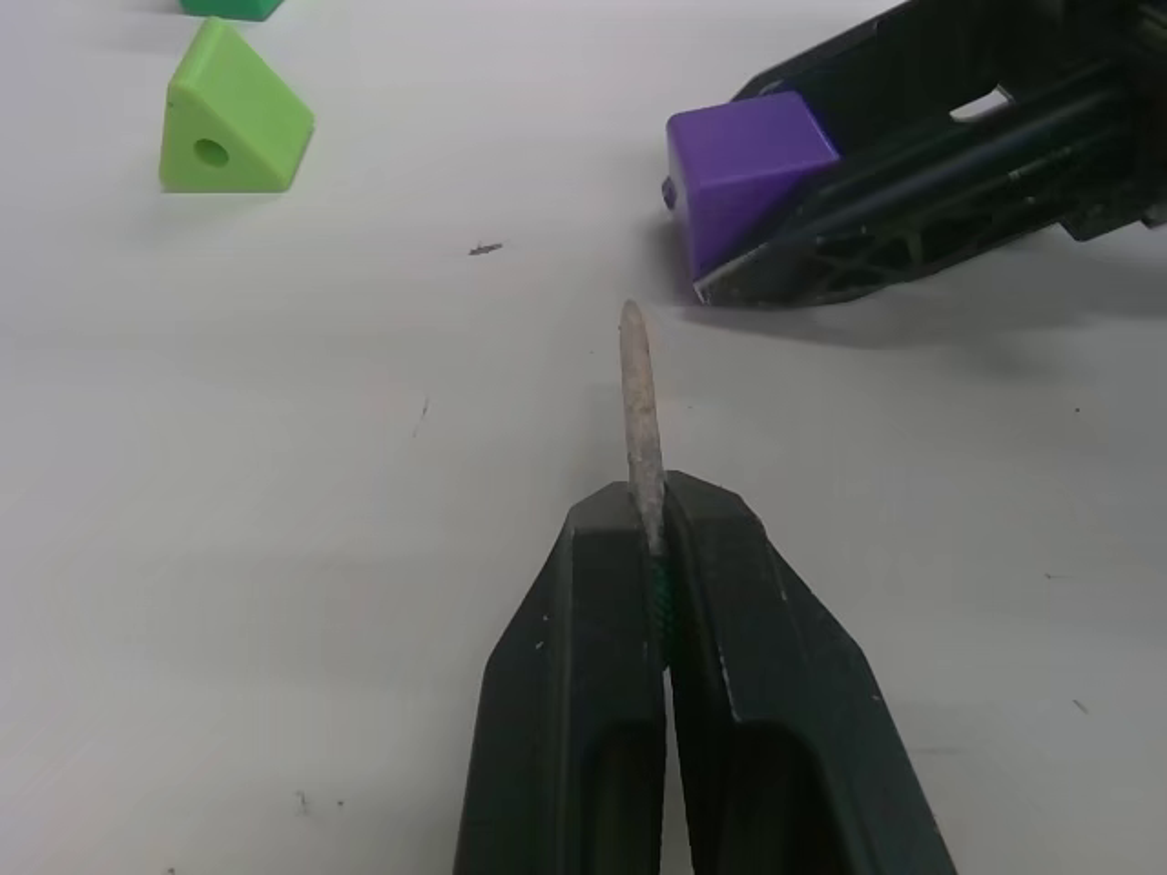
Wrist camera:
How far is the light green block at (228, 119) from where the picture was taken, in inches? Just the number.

6.5

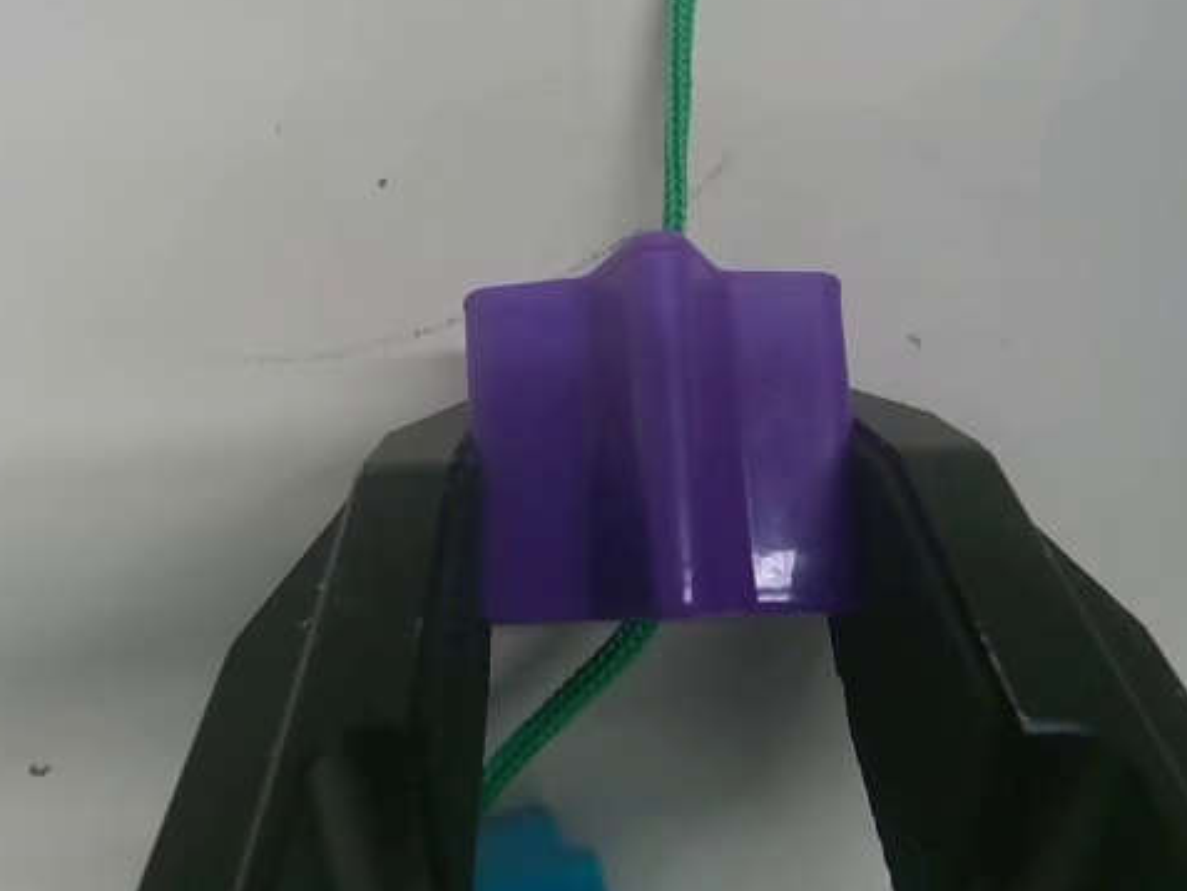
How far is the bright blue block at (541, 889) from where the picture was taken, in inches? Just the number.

3.4

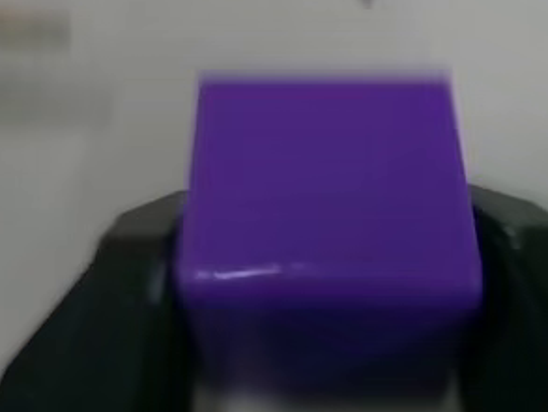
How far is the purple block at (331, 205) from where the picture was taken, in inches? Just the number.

3.0

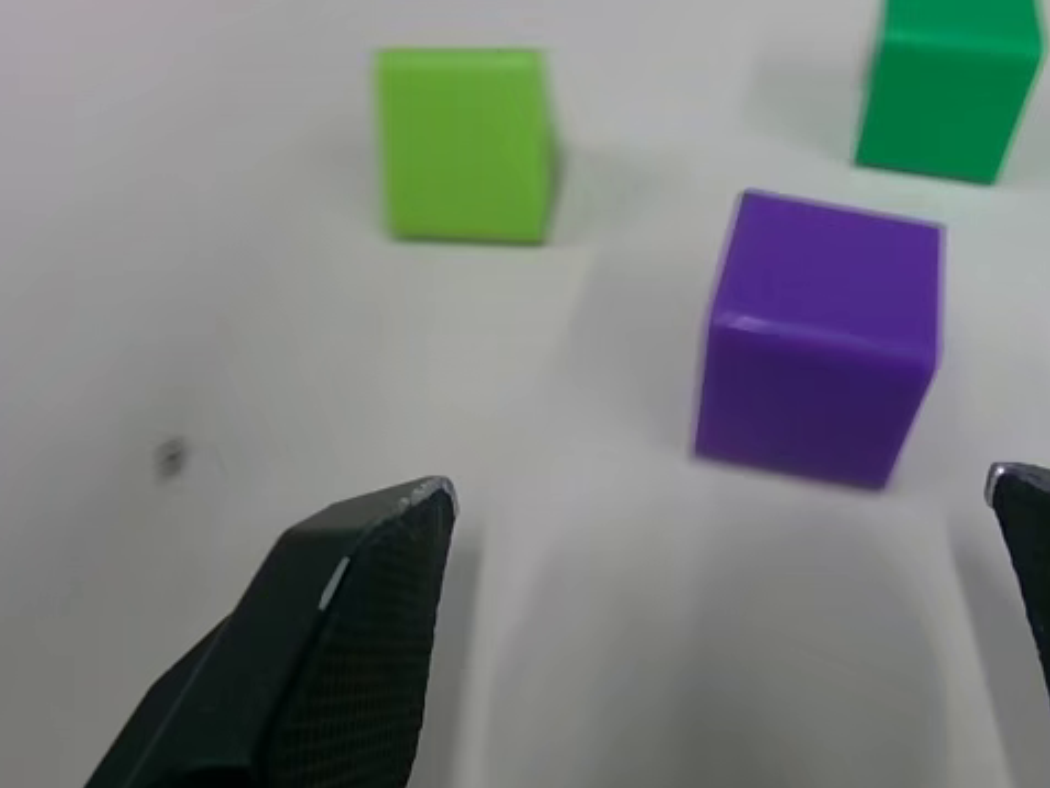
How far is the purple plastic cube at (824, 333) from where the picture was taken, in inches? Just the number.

4.3

